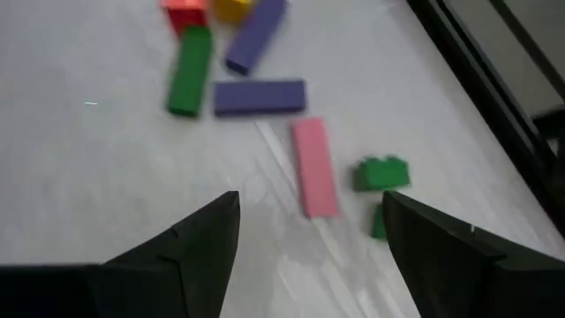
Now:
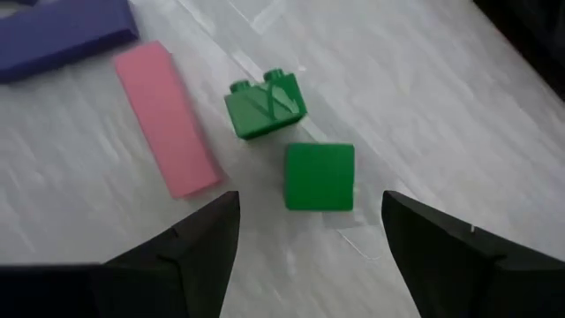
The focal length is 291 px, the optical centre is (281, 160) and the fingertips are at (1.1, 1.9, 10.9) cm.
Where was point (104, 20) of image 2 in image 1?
[291, 98]
